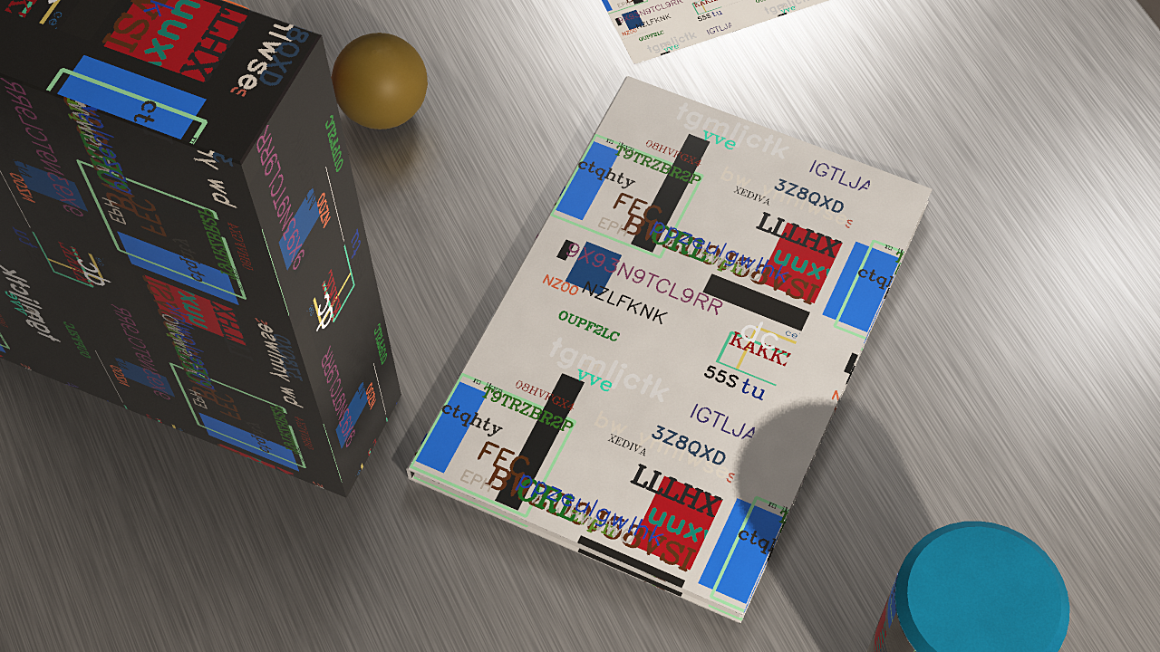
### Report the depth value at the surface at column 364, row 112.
About 91.1 cm.

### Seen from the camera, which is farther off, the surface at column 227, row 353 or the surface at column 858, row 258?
Farther: the surface at column 858, row 258

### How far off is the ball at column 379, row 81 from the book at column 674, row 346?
19.9 cm

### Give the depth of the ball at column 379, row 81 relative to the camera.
90.3 cm or so.

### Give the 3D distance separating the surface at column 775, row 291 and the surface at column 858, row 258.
Straight line: 4.5 cm.

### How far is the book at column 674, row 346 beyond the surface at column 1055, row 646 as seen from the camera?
By about 18.4 cm.

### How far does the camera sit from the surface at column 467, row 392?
Close to 85.6 cm.

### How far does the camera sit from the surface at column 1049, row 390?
The surface at column 1049, row 390 sits about 86.6 cm away.

